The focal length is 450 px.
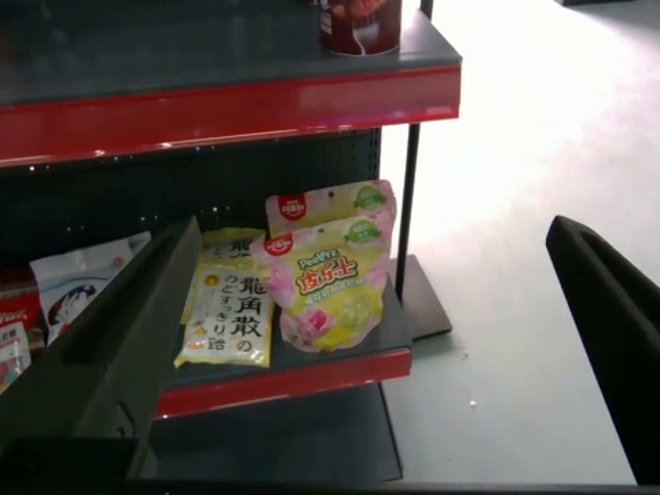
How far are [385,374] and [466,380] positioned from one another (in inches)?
25.69

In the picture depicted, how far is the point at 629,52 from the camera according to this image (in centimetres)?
275.7

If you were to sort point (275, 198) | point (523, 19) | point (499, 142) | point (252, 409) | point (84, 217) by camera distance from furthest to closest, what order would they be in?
point (523, 19), point (499, 142), point (252, 409), point (84, 217), point (275, 198)

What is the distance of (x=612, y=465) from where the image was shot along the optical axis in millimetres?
1084

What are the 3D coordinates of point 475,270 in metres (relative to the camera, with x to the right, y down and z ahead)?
(0.491, 0.078, 1.538)

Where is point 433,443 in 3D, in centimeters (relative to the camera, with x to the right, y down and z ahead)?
(25.6, 48.7, 112.2)

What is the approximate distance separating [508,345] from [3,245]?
1240mm

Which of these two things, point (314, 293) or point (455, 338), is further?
point (455, 338)

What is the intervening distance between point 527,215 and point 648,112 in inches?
44.68

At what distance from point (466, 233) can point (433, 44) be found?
1.377 metres

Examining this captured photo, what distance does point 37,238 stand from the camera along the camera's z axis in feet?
2.570

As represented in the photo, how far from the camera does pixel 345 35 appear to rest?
1.131 ft

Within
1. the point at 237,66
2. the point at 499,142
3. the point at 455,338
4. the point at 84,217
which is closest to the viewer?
the point at 237,66

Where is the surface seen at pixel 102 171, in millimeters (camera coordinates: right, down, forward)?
(-370, -124, 740)

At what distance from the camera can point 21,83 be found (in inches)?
13.22

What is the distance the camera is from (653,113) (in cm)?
225.5

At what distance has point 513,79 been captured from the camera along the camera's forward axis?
250.9cm

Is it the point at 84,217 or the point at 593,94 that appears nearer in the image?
the point at 84,217

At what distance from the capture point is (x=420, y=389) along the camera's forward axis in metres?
1.225

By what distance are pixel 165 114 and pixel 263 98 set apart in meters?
0.071

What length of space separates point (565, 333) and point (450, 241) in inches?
19.26

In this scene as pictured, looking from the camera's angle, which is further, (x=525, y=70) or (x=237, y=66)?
(x=525, y=70)

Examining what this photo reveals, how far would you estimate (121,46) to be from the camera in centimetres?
39.1
